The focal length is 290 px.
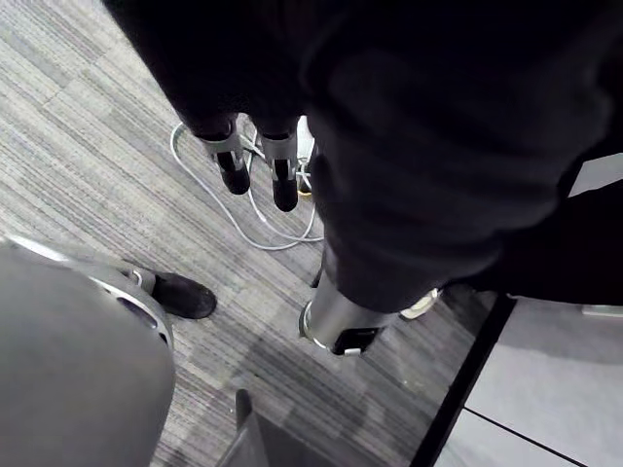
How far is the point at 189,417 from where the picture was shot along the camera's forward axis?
565mm

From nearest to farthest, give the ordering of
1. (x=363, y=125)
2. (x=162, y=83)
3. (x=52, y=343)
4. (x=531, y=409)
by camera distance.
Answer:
1. (x=363, y=125)
2. (x=162, y=83)
3. (x=52, y=343)
4. (x=531, y=409)

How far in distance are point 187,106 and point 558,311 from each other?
802mm

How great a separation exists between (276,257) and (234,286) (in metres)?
0.106

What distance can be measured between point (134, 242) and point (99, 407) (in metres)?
0.506

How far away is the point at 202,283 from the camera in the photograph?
1.929ft

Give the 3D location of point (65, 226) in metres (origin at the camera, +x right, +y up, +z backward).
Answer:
(-0.461, 0.031, -0.531)

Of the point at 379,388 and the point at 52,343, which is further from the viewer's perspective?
the point at 379,388

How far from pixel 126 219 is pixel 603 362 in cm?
90.6

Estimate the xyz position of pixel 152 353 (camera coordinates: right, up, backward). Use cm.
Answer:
(-9.9, -6.5, -17.4)

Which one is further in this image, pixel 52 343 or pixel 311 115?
pixel 52 343

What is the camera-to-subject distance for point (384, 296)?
109 mm

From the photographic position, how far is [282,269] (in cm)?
63.3

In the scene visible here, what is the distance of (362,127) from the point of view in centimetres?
6.1

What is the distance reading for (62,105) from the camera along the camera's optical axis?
54.3 centimetres

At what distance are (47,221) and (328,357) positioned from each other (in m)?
0.596

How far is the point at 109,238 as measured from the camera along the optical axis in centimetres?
54.8

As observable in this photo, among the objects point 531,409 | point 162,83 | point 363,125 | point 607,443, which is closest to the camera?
point 363,125

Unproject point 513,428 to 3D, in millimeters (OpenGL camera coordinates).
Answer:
(369, -356, -569)

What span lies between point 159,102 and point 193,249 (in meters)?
0.300

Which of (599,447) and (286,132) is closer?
(286,132)

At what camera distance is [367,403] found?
0.667m

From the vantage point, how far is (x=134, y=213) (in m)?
0.564
